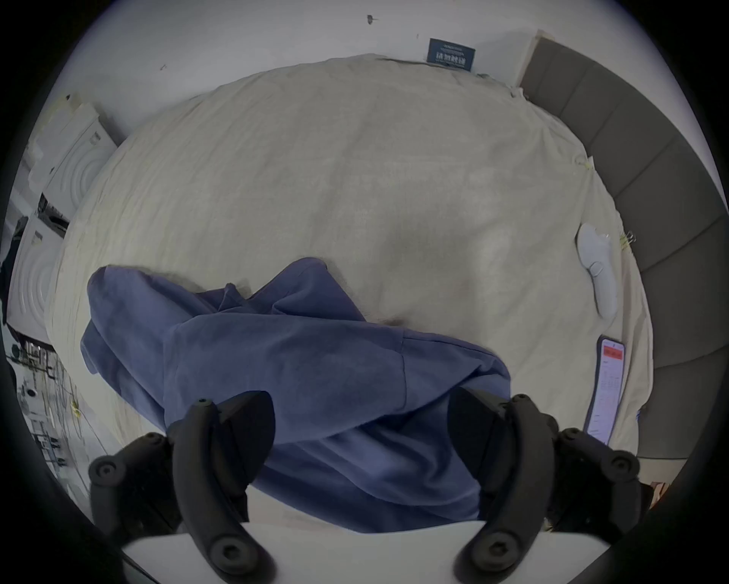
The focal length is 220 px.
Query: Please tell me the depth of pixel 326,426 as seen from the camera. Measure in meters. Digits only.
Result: 0.156
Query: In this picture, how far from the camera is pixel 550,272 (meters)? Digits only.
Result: 0.188
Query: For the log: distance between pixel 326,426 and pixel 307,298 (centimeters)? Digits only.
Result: 12.3
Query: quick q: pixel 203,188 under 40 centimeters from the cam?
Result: yes
